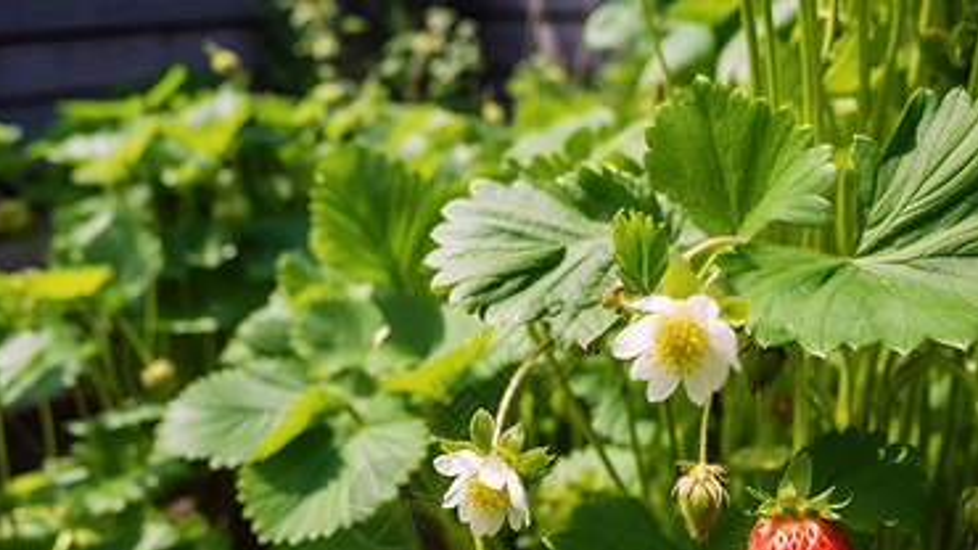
Straight-line distance, the white strawberry flower at (677, 347) to the spot at (482, 456): 5.7cm.
The distance between the lens and the green calyx at (503, 448) is 30.5cm.
The flower bud at (701, 498) lies at roughly 29.0cm from the camera.
The distance between the lens and the white strawberry flower at (677, 347) is 27.8cm.
The vector from the green calyx at (503, 448) to the flower bud at (701, 498) has a length of 4.7cm.
